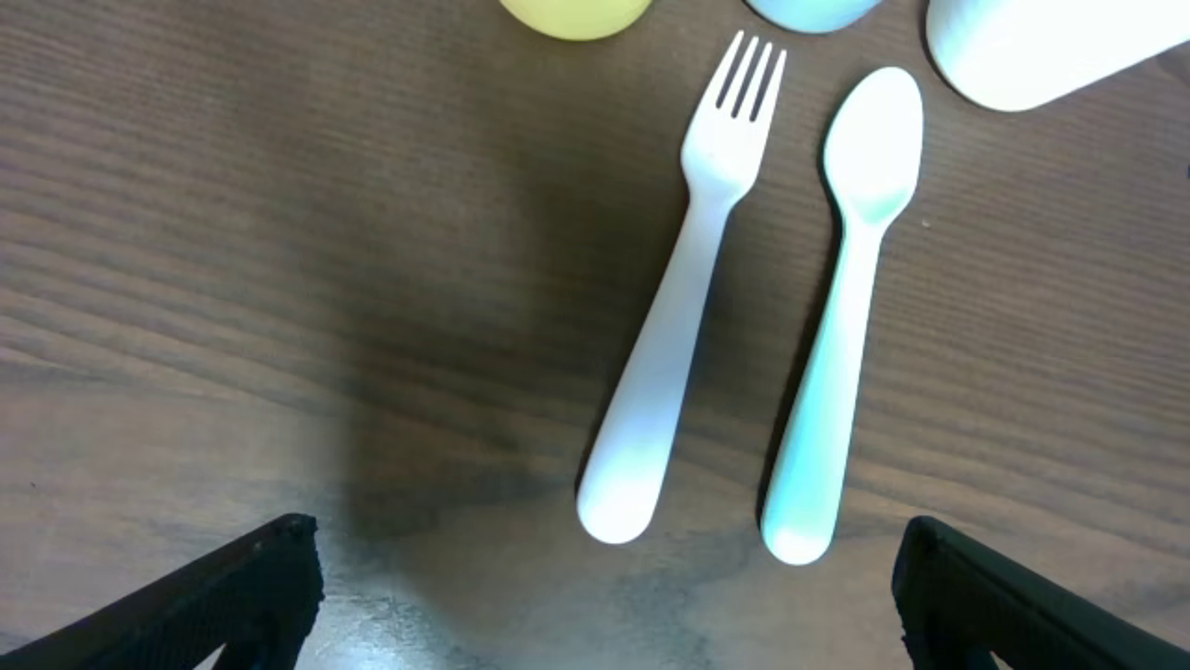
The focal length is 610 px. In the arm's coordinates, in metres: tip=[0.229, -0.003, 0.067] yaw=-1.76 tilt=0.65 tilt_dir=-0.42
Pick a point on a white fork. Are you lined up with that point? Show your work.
White fork: at (679, 308)
Spot straight below the gripper: (547, 502)
Offset right in the picture: about 0.037 m
Offset up in the picture: about 0.056 m
Picture right, in the arm's axes = (cos(yaw), sin(yaw)) = (cos(-1.76), sin(-1.76)) = (-0.188, -0.982)
Picture up, in the arm's axes = (-sin(yaw), cos(yaw)) = (0.982, -0.188)
Move = offset right * picture right + offset up * picture up = 0.037 * (-0.188, -0.982) + 0.056 * (0.982, -0.188) = (0.048, -0.047) m
Target = tip + move = (0.229, -0.003) + (0.048, -0.047) = (0.277, -0.050) m
Distance to move = sqrt(0.048^2 + (-0.047)^2) = 0.067 m
Lined up (within 0.02 m)? 0.067 >= 0.02, so no
